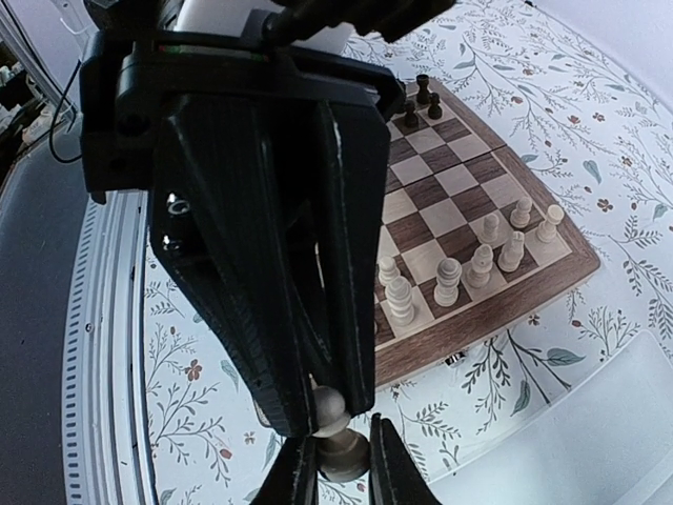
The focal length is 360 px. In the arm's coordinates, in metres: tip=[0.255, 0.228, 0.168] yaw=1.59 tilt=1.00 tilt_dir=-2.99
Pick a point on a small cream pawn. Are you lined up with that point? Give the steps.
Small cream pawn: at (545, 231)
Where the gripper would land if lowered vertically: (342, 433)
Offset right in the image ≈ 0.137 m
Offset up in the image ≈ 0.133 m
Image right, in the arm's axes = (cos(yaw), sin(yaw)) = (cos(1.59), sin(1.59)) = (-0.019, 1.000)
Image up, in the arm's axes = (-sin(yaw), cos(yaw)) = (-1.000, -0.019)
Move = offset right × image right + offset up × image up = 0.137 × (-0.019, 1.000) + 0.133 × (-1.000, -0.019) = (-0.136, 0.134) m
Target = tip + move = (0.255, 0.228) + (-0.136, 0.134) = (0.119, 0.362) m
Length of the move = √((-0.136)² + 0.134²) = 0.191 m
Lined up (within 0.02 m)? 0.191 ≥ 0.02, so no
